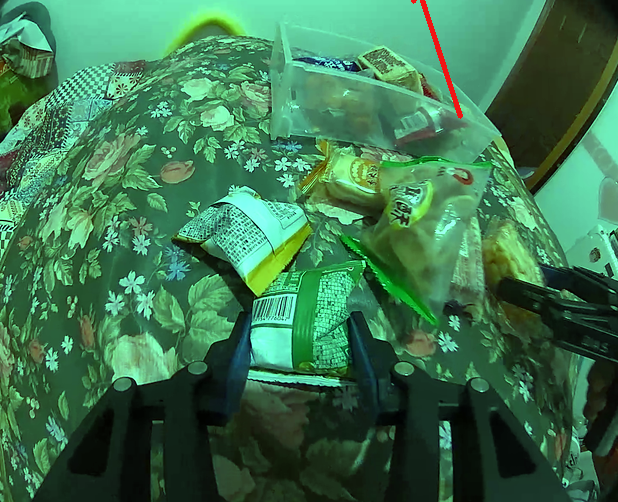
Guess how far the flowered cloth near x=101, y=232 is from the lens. Roughly 134 mm.
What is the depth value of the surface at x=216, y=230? Roughly 126 mm.
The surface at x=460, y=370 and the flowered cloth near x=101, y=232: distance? Roughly 246 mm.
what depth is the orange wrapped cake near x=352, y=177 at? Roughly 173 mm.
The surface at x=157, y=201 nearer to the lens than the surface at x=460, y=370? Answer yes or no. No.
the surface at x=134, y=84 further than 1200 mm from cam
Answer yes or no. No.
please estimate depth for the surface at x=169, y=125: Roughly 192 mm.
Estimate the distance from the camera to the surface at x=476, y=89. Roughly 1500 mm.
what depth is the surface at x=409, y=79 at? Roughly 196 mm.
